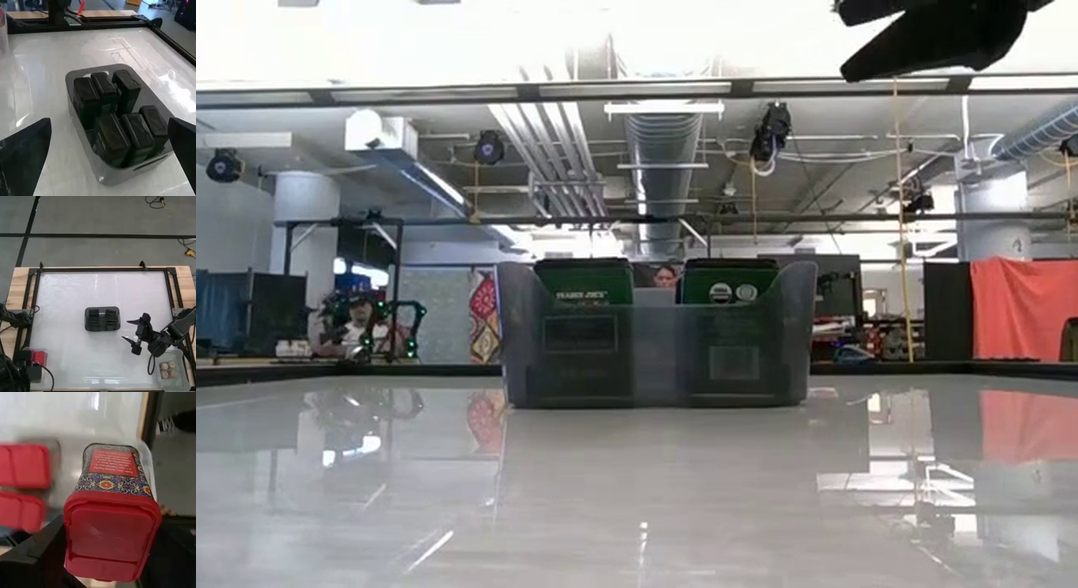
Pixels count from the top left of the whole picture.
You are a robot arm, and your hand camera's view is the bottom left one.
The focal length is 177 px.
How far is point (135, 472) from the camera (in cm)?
11.4
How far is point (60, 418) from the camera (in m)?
0.259
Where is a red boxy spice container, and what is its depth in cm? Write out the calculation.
Pixel: (112, 517)
Edge pixels: (63, 511), (160, 514)
Size in the image = √((160 − 63)² + (514 − 511)²) = 97 px
Real size ≈ 4.6 cm
Distance = focal length × real size / size in the image = 177 × 4.6 / 97 = 8.4 cm
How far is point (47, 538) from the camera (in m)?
0.074
